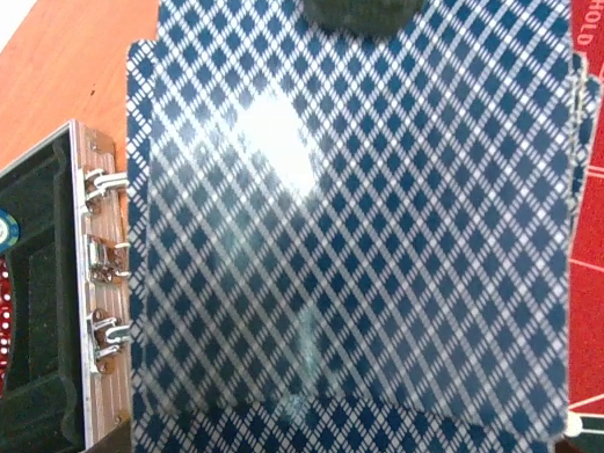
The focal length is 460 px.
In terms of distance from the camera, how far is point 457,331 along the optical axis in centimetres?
5.6

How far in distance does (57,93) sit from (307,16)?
39.1 centimetres

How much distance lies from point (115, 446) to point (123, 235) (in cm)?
24.6

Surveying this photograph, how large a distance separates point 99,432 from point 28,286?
0.143m

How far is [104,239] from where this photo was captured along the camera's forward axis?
0.894ft

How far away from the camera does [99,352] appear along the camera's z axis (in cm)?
23.3

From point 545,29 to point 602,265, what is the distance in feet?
0.445

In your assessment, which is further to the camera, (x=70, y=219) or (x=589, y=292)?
(x=70, y=219)

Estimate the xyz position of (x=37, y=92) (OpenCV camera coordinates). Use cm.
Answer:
(-22.8, -11.6, 40.0)

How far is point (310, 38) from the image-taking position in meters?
0.060

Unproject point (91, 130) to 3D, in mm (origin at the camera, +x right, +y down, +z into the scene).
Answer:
(-142, -65, 311)

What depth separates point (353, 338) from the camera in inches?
2.31

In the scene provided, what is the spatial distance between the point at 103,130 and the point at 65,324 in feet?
0.516

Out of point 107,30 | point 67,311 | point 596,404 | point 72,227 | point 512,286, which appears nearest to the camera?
point 512,286

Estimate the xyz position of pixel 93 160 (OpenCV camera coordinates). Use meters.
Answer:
(-0.134, -0.043, 0.298)

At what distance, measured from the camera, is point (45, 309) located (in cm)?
30.0

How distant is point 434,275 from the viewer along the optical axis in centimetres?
5.7

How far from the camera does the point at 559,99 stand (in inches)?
2.12

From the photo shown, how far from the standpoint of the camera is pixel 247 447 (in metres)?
0.060

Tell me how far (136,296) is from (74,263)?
0.223 m

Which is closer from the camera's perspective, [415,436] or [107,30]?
[415,436]

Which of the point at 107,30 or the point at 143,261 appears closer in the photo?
the point at 143,261

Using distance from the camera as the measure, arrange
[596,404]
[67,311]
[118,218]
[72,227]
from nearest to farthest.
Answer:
[596,404], [67,311], [72,227], [118,218]
